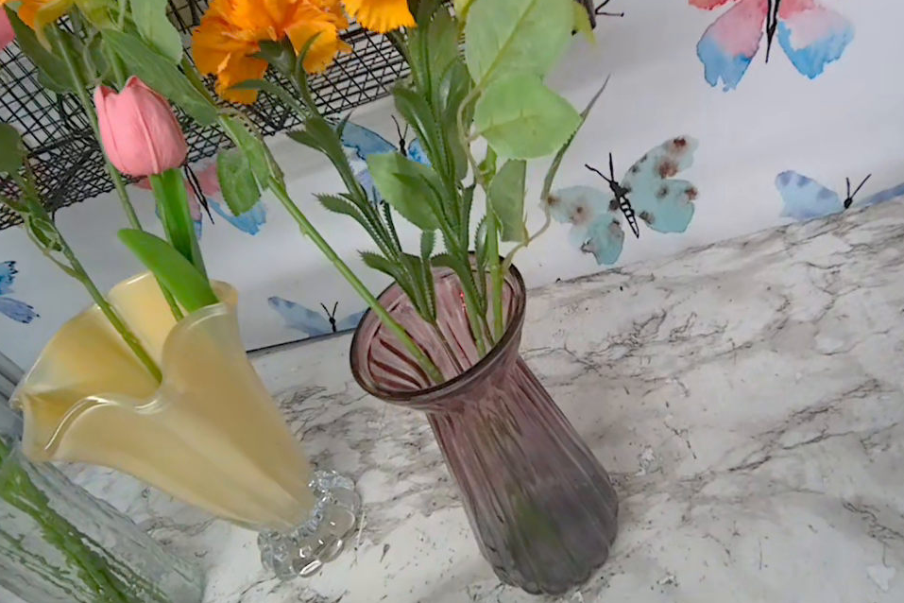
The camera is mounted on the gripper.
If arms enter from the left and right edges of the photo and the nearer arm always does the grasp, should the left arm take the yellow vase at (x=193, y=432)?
yes
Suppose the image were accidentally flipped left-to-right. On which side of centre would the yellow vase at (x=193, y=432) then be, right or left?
right
